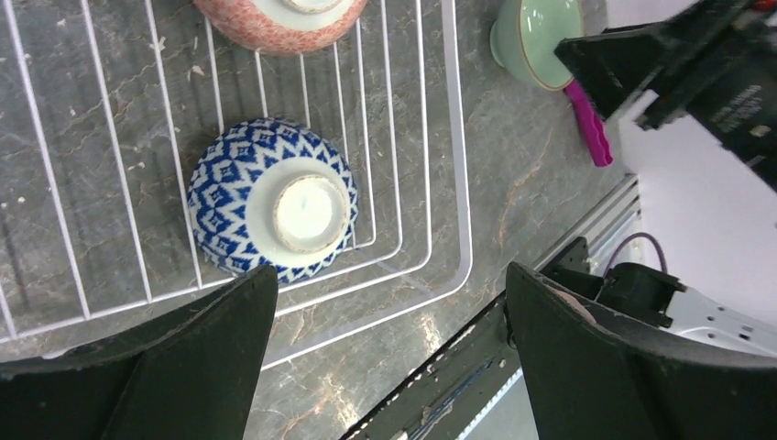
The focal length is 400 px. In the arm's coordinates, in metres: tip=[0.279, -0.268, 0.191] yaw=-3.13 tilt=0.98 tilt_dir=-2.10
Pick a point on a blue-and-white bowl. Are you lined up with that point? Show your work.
Blue-and-white bowl: pixel (272, 198)
Where the gripper would land if lowered vertically: (286, 241)
Offset right in the image: about -0.006 m
Offset up in the image: about 0.025 m
Image right, in the arm's axes = (cos(yaw), sin(yaw)) = (cos(-3.13), sin(-3.13)) = (-1.000, -0.012)
Image up, in the arm's axes = (-sin(yaw), cos(yaw)) = (0.012, -1.000)
Move = offset right * image right + offset up * image up = -0.006 * (-1.000, -0.012) + 0.025 * (0.012, -1.000) = (0.006, -0.025) m
New position = tip + move = (0.279, -0.268) + (0.006, -0.025) = (0.285, -0.293) m
Distance to move = sqrt(0.006^2 + (-0.025)^2) = 0.026 m
Lined up (within 0.02 m)? 0.026 >= 0.02, so no
